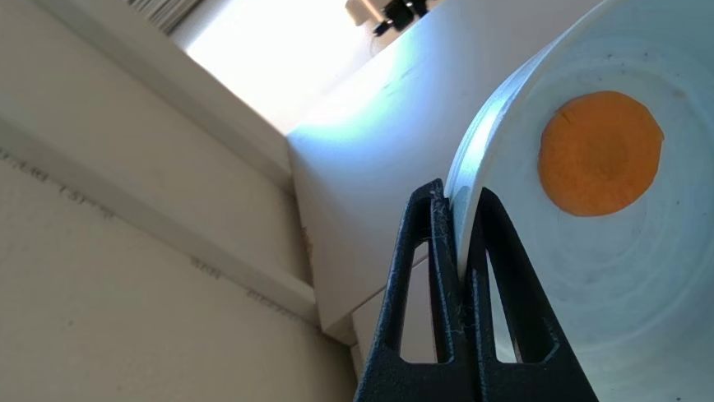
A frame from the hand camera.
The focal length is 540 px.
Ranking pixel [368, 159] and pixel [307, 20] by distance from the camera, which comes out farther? pixel [307, 20]
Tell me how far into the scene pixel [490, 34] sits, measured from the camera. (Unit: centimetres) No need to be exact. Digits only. 59
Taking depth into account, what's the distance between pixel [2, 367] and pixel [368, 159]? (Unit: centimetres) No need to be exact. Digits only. 41
